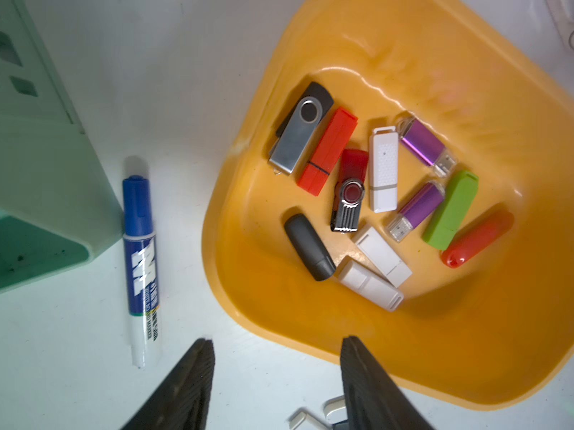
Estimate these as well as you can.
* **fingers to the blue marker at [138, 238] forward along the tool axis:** 0.06 meters
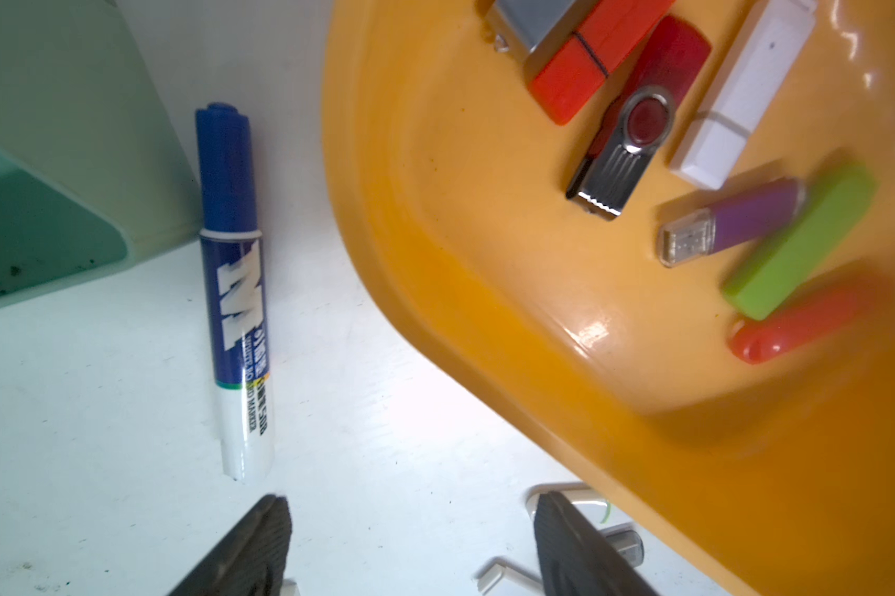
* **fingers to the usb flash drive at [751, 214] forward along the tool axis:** 0.06 meters
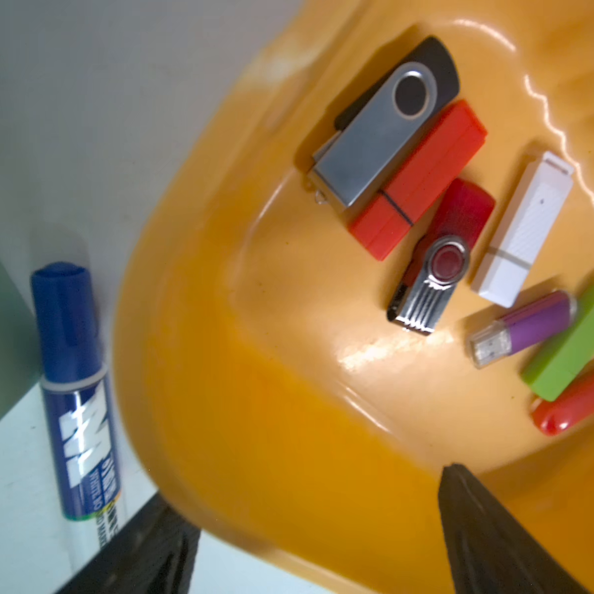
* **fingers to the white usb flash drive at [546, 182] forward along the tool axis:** 0.06 meters
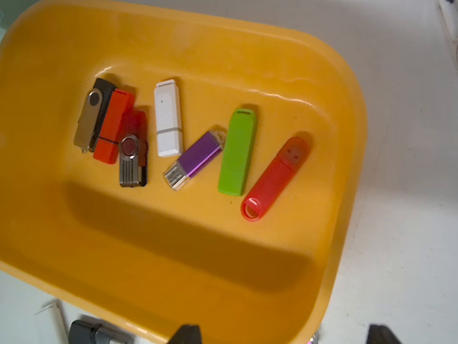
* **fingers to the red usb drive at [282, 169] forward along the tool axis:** 0.12 meters
